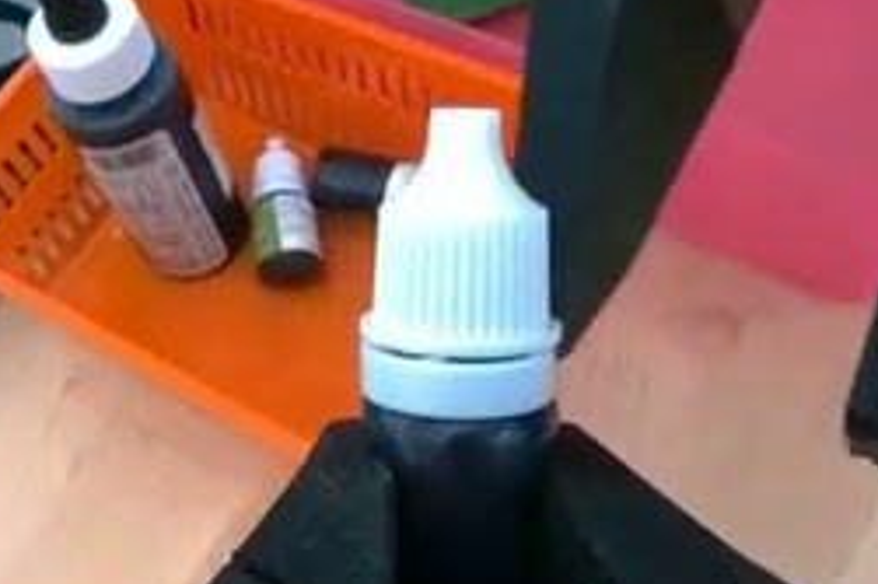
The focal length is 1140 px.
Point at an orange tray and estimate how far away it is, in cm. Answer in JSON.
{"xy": [302, 75], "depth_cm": 33.6}
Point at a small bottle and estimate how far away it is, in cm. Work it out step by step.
Location: (124, 110)
Edge pixels: (68, 134), (180, 76)
Span in the image = sqrt((180 - 68)**2 + (134 - 76)**2) = 126 px
Actual span ~ 3.1 cm
Depth = focal length * actual span / span in the image = 1140 * 3.1 / 126 = 28.0 cm
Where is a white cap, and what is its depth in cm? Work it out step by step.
Location: (459, 326)
Edge pixels: (379, 264), (547, 264)
Span in the image = 547 - 379 = 168 px
Actual span ~ 1.4 cm
Depth = focal length * actual span / span in the image = 1140 * 1.4 / 168 = 9.5 cm
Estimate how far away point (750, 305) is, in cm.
30.7
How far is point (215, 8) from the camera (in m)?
0.34
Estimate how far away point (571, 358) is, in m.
0.31
